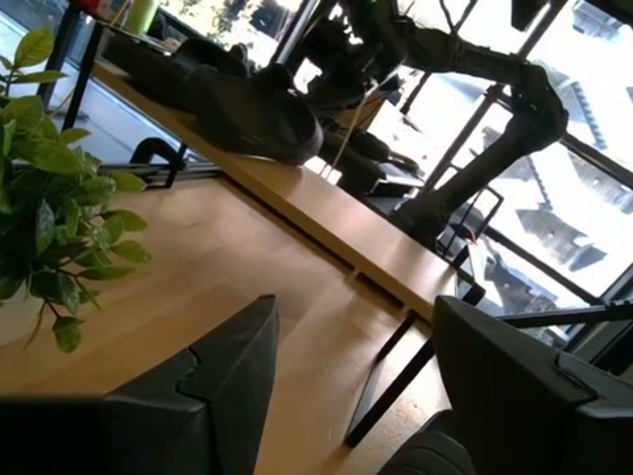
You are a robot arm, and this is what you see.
| 3D dist point 398,135 to point 1,190 (centimeters) | 123.7 |
| point 137,335 depth estimate (centimeters) | 33.6 |
| greater camera distance (point 315,132, point 1,190) | point 315,132 |
| point 517,412 depth from viewpoint (centimeters) | 6.2 |
| closer: point 533,164 or point 102,63 | point 102,63 |
| viewer distance to point 398,135 (centimeters) | 133.0 |
